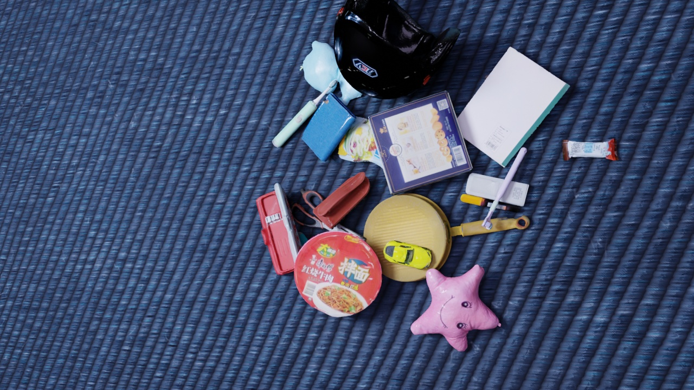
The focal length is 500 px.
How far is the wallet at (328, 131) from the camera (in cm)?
116.6
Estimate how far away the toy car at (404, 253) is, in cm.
106.0
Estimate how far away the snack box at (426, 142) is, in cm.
108.6
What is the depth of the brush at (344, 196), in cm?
112.5
